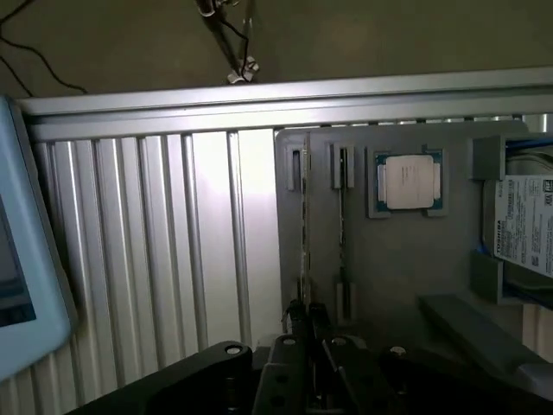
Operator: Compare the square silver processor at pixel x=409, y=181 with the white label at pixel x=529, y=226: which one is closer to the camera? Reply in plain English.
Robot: Out of the square silver processor at pixel x=409, y=181 and the white label at pixel x=529, y=226, closest to the camera is the white label.
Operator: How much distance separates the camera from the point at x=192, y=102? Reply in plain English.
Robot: In this image, the depth of the point at x=192, y=102 is roughly 0.284 metres.
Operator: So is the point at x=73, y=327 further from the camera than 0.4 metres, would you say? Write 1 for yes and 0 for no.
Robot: 0
